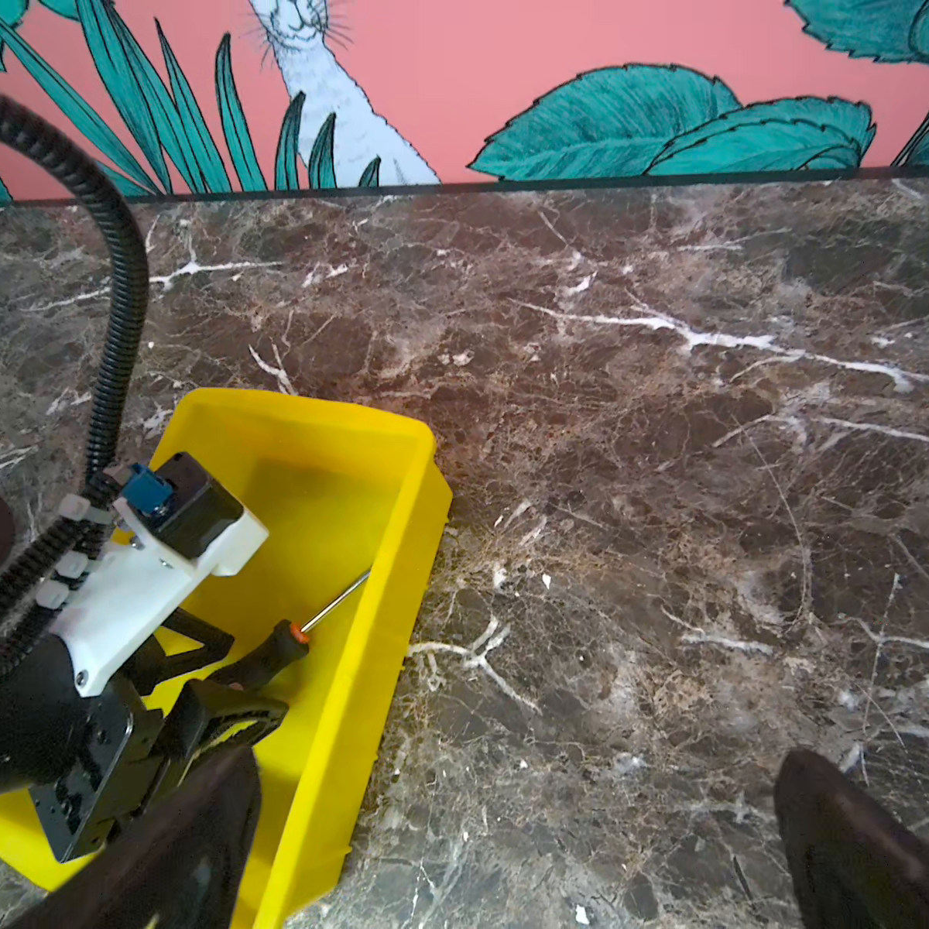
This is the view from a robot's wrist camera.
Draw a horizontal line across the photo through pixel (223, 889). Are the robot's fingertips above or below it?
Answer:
In the photo, the robot's fingertips are above pixel (223, 889).
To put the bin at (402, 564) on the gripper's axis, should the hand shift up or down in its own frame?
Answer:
Shift down.
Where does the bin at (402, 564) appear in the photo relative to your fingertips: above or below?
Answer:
The bin at (402, 564) appears above the fingertips in the photo.
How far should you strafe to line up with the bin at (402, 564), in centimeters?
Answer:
It comes to 5.5 centimeters left.
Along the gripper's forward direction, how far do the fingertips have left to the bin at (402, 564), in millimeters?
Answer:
163 millimeters ahead.
